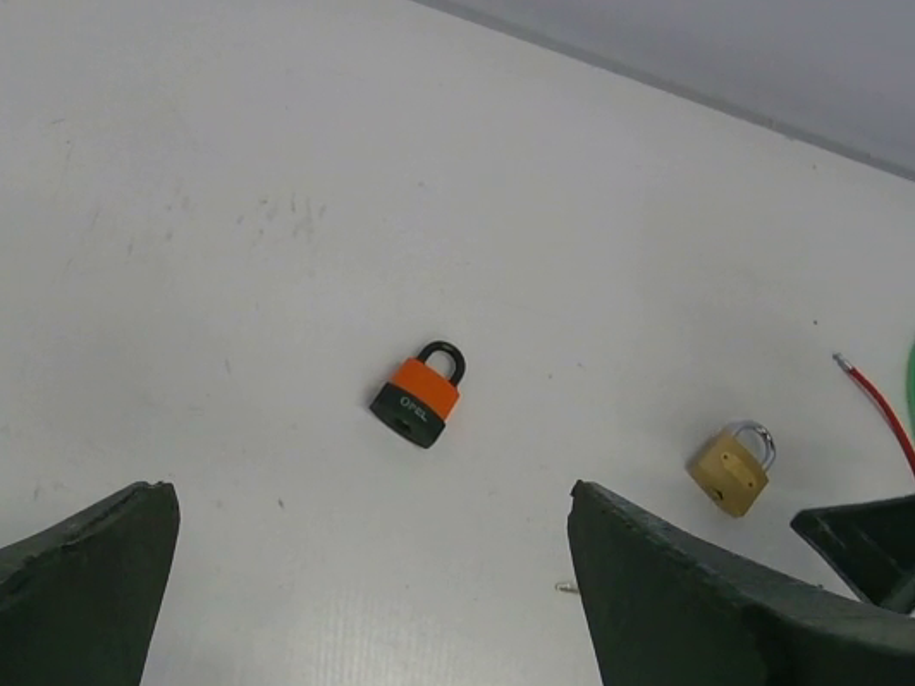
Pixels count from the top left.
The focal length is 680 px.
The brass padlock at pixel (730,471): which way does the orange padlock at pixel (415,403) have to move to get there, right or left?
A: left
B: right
B
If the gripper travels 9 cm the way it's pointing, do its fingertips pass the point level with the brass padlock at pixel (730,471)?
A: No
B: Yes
A
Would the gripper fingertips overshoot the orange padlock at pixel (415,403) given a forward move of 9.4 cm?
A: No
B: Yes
A
